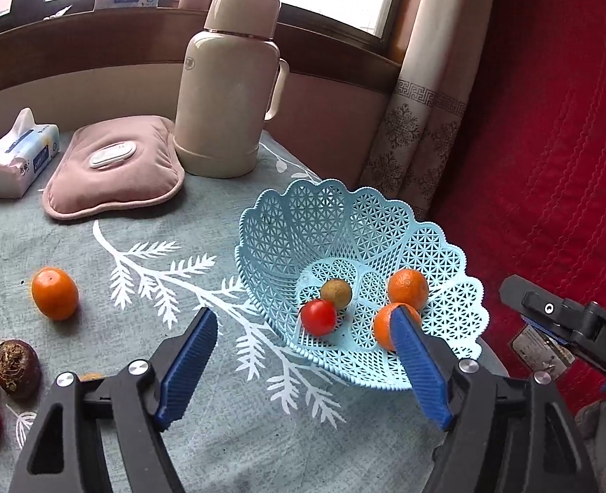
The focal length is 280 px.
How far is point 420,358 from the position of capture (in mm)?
83

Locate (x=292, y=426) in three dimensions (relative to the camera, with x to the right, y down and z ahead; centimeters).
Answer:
(-0.7, 11.4, 15.1)

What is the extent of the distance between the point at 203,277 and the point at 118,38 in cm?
47.2

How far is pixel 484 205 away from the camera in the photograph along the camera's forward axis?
814 mm

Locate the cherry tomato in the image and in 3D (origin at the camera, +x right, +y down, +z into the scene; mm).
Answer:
(318, 317), at (11, 50, 195)

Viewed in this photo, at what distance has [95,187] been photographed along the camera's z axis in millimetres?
222

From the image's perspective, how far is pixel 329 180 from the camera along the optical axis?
0.916 ft

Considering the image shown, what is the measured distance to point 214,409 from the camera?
145 mm

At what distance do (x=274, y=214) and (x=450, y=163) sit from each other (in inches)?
35.10

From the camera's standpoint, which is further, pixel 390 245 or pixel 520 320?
pixel 520 320

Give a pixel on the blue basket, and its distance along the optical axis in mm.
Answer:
[288, 227], 260 mm

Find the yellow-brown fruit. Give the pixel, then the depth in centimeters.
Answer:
(336,294), 22.0 centimeters

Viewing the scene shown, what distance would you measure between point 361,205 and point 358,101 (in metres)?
0.607

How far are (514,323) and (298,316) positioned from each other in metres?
0.940

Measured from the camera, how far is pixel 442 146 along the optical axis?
79.5 centimetres

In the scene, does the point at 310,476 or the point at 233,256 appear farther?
the point at 233,256

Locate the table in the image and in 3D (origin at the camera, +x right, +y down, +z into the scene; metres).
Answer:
[238, 459], at (-0.037, 0.125, 0.126)

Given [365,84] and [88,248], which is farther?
[365,84]

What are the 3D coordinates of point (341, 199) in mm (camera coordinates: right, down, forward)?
(40, -49, 290)

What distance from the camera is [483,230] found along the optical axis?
83.0 cm

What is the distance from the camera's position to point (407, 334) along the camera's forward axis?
9.7cm
